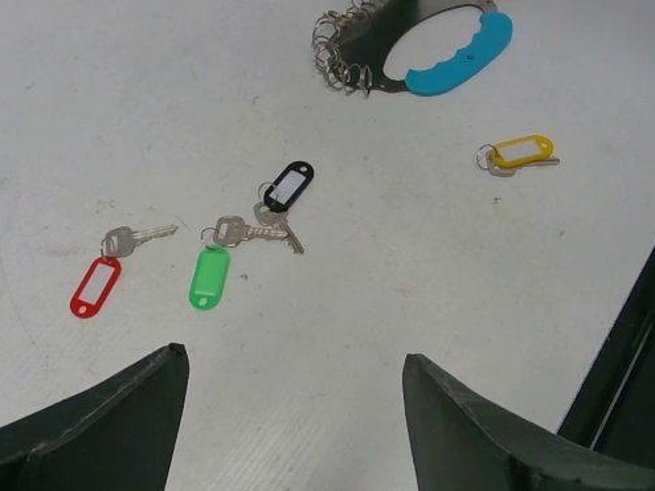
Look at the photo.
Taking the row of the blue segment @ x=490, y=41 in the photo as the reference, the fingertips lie below it.
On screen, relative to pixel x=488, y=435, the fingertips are higher.
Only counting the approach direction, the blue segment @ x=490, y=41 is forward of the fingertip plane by 14.4 inches.
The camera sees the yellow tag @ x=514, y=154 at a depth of 15.3 inches.
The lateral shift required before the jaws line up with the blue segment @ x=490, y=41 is 6.0 inches right.
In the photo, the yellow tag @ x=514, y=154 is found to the right of the gripper.
